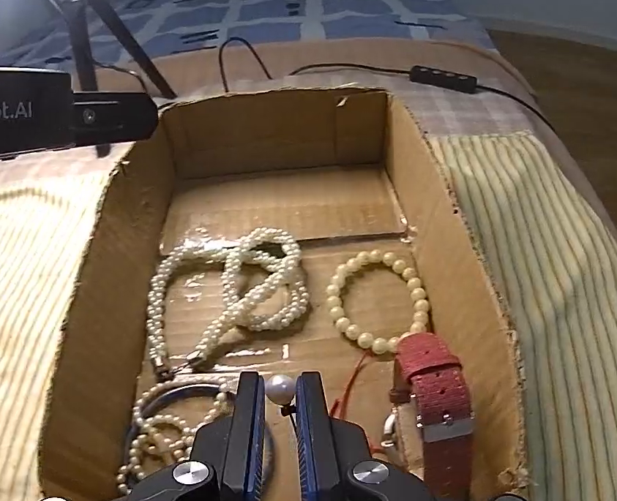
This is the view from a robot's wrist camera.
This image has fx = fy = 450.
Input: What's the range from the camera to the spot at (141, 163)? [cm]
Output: about 26.9 centimetres
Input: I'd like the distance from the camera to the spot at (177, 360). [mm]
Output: about 220 millimetres
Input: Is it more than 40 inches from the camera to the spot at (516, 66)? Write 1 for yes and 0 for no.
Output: 1
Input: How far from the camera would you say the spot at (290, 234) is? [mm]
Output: about 275 millimetres
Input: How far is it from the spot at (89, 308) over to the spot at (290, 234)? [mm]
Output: about 129 millimetres
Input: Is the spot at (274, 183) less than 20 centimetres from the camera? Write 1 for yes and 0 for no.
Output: 0
